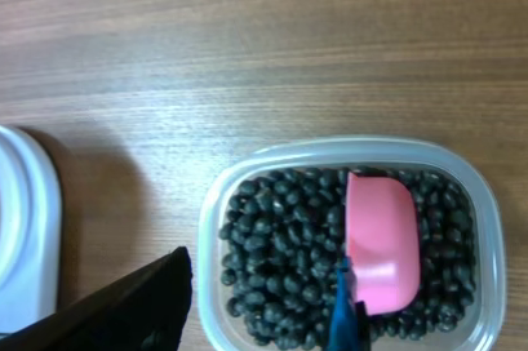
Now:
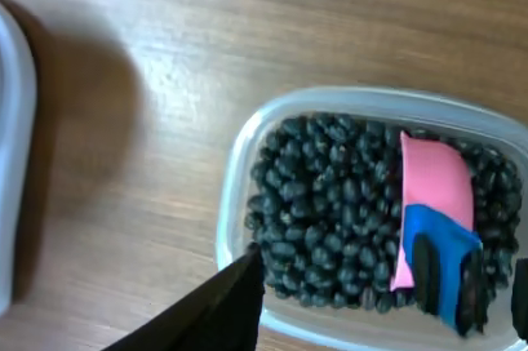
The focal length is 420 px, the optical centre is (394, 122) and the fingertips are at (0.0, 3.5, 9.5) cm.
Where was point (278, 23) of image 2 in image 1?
[244, 103]
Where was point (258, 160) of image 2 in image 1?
[226, 222]
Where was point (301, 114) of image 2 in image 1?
[256, 175]
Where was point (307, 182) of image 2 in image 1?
[266, 234]
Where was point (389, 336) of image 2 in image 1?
out of view
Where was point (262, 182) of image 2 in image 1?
[231, 241]
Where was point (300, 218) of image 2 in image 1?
[259, 266]
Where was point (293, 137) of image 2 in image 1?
[250, 196]
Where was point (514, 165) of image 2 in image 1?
[456, 185]
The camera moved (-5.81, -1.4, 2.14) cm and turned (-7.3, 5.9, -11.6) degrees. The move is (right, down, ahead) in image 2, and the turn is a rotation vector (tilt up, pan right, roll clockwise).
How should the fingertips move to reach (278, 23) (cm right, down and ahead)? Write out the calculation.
Same point in image 1: (244, 103)
Lens distortion: small
Without the rotation = (244, 103) rotated by (7.3, -5.9, 11.6) degrees = (203, 11)
Parallax in x = 203 - 278 = -75 px
Pixels from centre = 203 - 394 = -191 px
Depth = (focal length * move right - pixels from centre * move ahead) / parallax = (420 * (-5.81) - (-191) * 2.14) / (-75) = (-2440.2 - (-408.74)) / (-75) = -2031.46 / (-75) = 27.1 cm
Right of the camera = (x - centre x) * depth / focal length = (278 - 394) * 27.1 / 420 = -7.5 cm
Down from the camera = (y - centre y) * depth / focal length = (23 - 122) * 27.1 / 420 = -6.4 cm
From the fingertips = (right, down, depth) - fingertips = (-7.5, -6.4, 27.1) - (0.0, 3.5, 9.5) = (-7.5, -9.9, 17.6) cm
If I closed now, would that point be between the fingertips? no
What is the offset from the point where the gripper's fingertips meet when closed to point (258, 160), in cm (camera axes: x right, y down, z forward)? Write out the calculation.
Same point in image 1: (226, 222)
Lens distortion: small
Without the rotation = (226, 222) rotated by (7.3, -5.9, 11.6) degrees = (165, 130)
Parallax in x = 165 - 258 = -93 px
Pixels from centre = 165 - 394 = -229 px
Depth = (focal length * move right - pixels from centre * move ahead) / parallax = (420 * (-5.81) - (-229) * 2.14) / (-93) = (-2440.2 - (-490.06)) / (-93) = -1950.14 / (-93) = 21.0 cm
Right of the camera = (x - centre x) * depth / focal length = (258 - 394) * 21.0 / 420 = -6.8 cm
Down from the camera = (y - centre y) * depth / focal length = (160 - 122) * 21.0 / 420 = 1.9 cm
From the fingertips = (right, down, depth) - fingertips = (-6.8, 1.9, 21.0) - (0.0, 3.5, 9.5) = (-6.8, -1.6, 11.5) cm
If I closed now, would that point be between the fingertips? no
